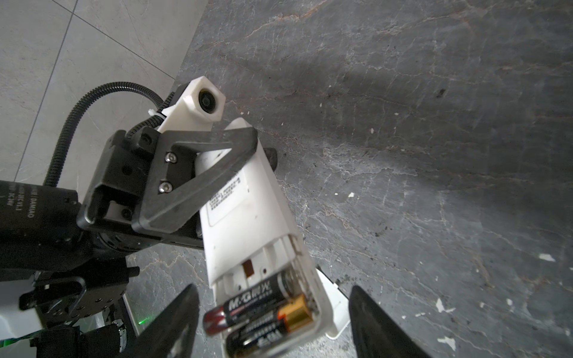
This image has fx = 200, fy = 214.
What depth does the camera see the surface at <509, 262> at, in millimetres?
I'd say 151 millimetres.

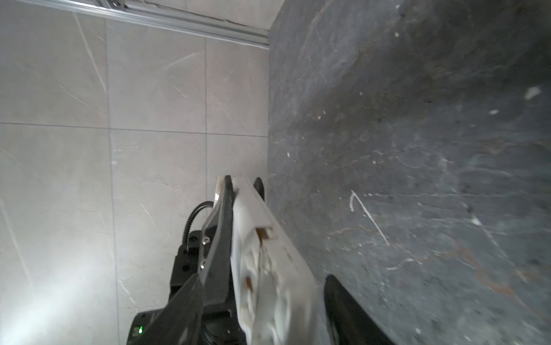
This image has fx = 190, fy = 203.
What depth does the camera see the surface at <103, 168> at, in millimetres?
I'd say 524 millimetres.

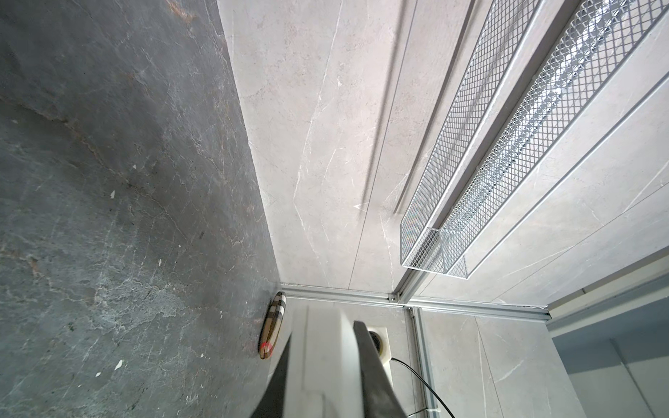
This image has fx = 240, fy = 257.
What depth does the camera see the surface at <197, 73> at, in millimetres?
I'd say 236 millimetres.

